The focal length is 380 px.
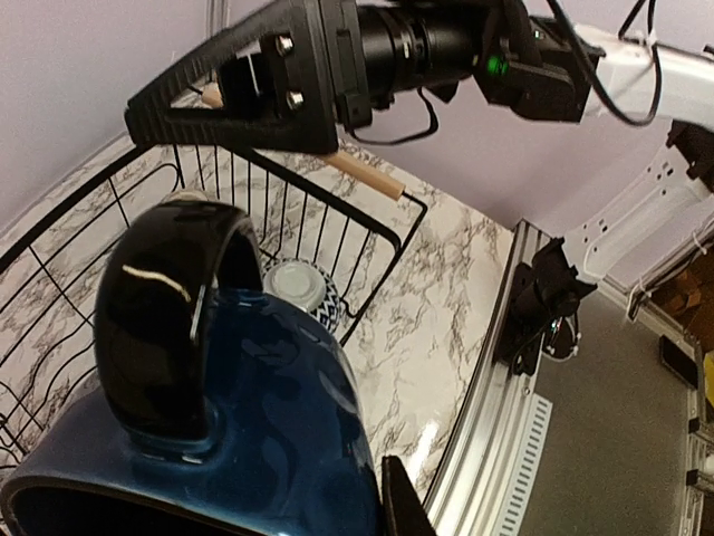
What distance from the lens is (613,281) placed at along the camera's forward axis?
64.7cm

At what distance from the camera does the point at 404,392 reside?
0.44m

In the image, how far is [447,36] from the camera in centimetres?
18.0

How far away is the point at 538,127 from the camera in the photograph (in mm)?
538

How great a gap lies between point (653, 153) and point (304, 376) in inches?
26.02

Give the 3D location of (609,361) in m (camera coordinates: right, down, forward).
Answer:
(0.423, 0.148, 0.544)

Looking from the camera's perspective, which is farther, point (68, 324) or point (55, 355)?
point (68, 324)

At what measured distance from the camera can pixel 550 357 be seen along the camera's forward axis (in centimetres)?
51.8

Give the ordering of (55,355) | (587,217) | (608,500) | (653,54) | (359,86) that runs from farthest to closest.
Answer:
(587,217)
(608,500)
(55,355)
(653,54)
(359,86)

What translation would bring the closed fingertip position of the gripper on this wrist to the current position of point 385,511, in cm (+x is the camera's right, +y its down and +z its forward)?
(0.4, -0.3, -2.3)

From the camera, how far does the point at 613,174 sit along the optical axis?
0.53m

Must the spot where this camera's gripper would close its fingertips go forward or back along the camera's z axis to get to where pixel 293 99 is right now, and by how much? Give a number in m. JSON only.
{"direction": "forward", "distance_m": 0.031}

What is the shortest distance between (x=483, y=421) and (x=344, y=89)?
0.43m

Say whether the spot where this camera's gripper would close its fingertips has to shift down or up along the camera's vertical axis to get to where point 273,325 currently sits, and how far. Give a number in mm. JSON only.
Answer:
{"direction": "up", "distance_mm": 40}

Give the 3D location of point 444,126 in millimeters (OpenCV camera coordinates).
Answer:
(138, -254, 602)

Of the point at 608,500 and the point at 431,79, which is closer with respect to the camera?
the point at 431,79

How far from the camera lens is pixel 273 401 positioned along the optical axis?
7.2cm

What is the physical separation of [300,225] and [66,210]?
322 mm

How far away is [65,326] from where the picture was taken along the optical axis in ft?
1.20

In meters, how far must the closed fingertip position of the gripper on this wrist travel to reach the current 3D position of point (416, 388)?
0.37

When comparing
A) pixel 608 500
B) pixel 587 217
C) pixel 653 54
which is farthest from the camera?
pixel 587 217

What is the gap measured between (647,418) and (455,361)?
396 millimetres

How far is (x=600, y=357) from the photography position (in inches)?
21.32

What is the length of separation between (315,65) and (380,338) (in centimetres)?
39.1

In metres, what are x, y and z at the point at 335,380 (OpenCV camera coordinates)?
(-0.007, 0.025, 0.089)

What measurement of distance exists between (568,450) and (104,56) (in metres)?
0.93

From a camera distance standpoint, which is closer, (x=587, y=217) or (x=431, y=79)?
(x=431, y=79)
